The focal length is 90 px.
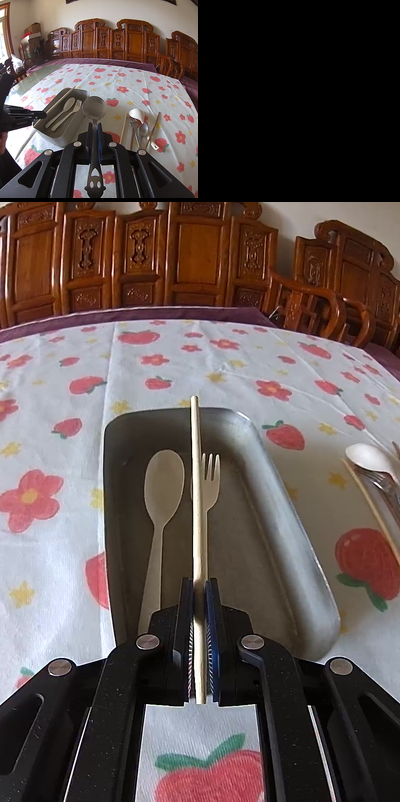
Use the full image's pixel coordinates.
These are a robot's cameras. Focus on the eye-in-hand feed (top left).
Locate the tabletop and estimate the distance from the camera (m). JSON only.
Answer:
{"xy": [37, 73], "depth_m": 0.749}

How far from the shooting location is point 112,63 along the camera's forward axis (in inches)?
43.12

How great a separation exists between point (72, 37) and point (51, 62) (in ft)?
1.910

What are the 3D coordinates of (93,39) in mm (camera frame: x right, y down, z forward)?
(-81, -920, 1226)

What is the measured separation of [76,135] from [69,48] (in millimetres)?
1590

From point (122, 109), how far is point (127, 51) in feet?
3.641

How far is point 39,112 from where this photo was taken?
0.206 m

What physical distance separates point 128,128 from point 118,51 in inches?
47.47

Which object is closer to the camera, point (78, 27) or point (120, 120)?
point (120, 120)

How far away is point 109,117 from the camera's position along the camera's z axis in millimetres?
310

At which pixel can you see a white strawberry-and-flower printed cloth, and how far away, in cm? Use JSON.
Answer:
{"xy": [125, 85], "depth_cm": 46.4}

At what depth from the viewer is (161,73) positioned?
2.707 ft

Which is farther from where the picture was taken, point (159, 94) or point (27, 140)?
point (159, 94)

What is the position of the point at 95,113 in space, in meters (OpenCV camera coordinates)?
(-0.005, 0.023, 0.148)

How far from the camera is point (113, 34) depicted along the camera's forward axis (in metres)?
1.105

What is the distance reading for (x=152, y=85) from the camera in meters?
0.465

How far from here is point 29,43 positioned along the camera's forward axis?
1241 mm

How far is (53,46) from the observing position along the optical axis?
1.512m

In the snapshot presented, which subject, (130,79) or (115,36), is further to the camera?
(115,36)
